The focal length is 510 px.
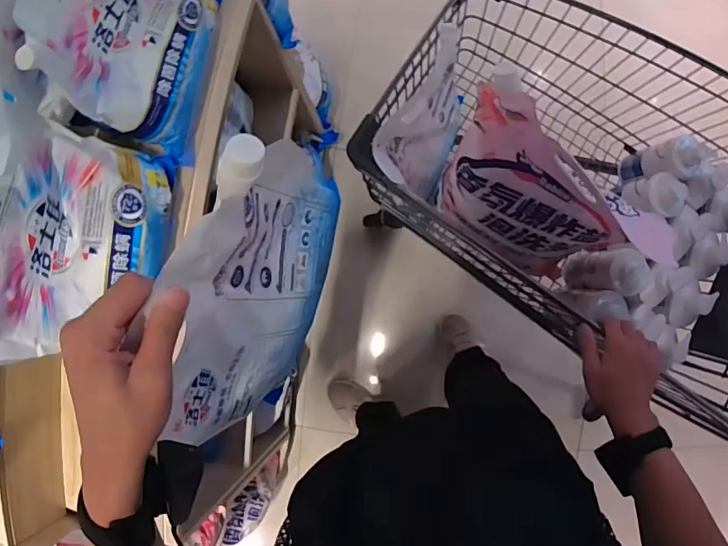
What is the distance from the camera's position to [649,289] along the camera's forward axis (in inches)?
28.53

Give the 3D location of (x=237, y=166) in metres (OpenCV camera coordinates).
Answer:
(-0.072, -0.059, 0.277)

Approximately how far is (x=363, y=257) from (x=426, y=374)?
14.16 inches

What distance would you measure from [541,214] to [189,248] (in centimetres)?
53.2

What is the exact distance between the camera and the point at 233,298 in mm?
362

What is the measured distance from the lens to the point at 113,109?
1.661 feet

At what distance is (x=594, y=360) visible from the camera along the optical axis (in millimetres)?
514

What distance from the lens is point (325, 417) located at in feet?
4.483

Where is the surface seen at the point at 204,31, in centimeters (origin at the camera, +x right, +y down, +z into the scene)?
(-21.5, -30.8, 58.7)

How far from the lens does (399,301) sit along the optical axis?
4.613ft

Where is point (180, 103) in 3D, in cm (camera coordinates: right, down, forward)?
(-23.0, -20.3, 57.3)

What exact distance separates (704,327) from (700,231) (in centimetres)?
17.0

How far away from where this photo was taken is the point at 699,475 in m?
1.356

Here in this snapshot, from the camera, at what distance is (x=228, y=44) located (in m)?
0.636

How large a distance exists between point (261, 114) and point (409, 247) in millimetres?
559

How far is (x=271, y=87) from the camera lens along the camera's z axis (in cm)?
97.1
